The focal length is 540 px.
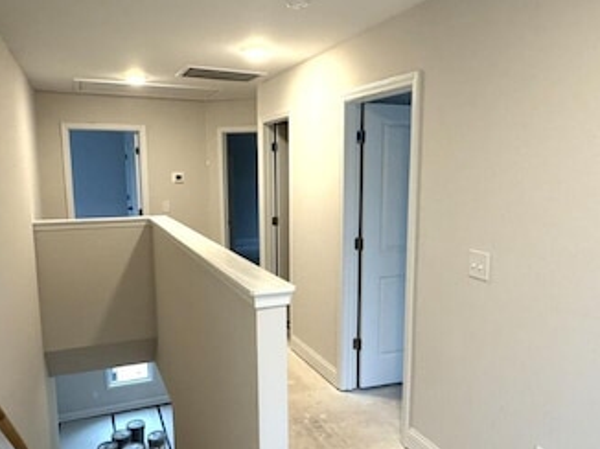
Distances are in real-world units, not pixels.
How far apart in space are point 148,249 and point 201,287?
1814mm

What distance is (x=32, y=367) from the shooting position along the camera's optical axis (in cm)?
360

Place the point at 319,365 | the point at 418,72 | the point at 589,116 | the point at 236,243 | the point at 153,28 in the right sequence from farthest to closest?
the point at 236,243
the point at 319,365
the point at 153,28
the point at 418,72
the point at 589,116

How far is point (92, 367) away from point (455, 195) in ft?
11.6

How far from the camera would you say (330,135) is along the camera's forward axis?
3.59 m

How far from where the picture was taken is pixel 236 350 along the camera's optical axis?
2.21 meters

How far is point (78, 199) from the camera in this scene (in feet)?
28.3

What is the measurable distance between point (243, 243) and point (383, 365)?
557 centimetres

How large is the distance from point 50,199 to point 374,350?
13.9 feet

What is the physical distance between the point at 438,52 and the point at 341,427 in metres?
2.08

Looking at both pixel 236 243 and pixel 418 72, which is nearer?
pixel 418 72

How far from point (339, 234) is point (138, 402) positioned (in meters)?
5.63

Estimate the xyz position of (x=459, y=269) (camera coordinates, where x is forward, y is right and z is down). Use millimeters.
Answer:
(2347, 721, 206)

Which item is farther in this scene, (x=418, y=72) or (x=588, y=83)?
(x=418, y=72)

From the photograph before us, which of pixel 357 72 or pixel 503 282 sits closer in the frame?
pixel 503 282

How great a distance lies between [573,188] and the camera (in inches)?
69.5

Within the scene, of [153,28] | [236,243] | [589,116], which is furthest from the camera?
[236,243]

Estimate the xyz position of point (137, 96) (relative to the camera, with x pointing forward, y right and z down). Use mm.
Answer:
(6154, -1723, -1363)

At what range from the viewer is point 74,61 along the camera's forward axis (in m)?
4.22

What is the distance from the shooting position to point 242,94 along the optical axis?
6005 millimetres

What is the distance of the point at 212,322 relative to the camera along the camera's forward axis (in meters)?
2.61

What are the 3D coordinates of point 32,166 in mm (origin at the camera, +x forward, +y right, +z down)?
(4920, -2260, -476)

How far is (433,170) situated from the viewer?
8.24ft
